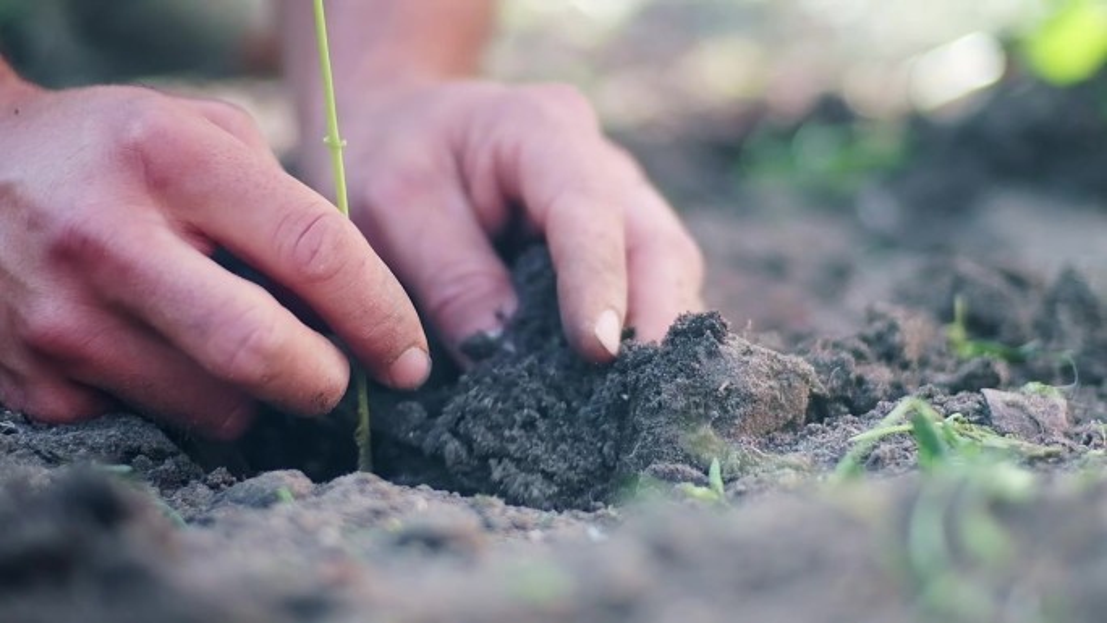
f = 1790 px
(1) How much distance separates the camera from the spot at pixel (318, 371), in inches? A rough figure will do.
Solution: 22 inches
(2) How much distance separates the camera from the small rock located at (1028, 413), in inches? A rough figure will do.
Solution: 22 inches
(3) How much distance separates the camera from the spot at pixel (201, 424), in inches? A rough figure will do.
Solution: 23 inches
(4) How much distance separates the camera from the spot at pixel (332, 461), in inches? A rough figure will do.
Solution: 24 inches
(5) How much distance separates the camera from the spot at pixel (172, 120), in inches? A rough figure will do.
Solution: 22 inches
